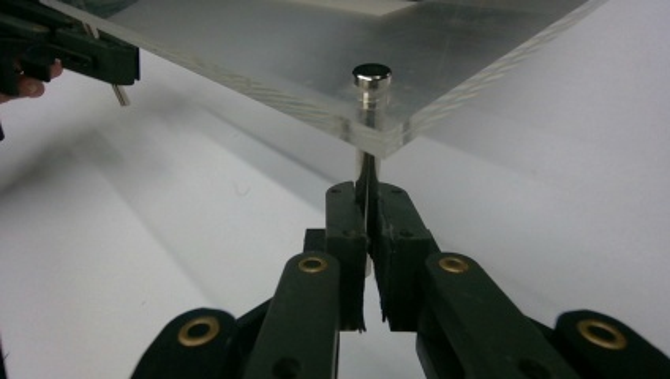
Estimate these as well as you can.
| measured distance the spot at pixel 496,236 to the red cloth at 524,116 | not visible |
| depth to the pin at 372,95 | 8.3 centimetres |
| the spot at pixel 609,286 depth (from camera) | 12.8 centimetres |
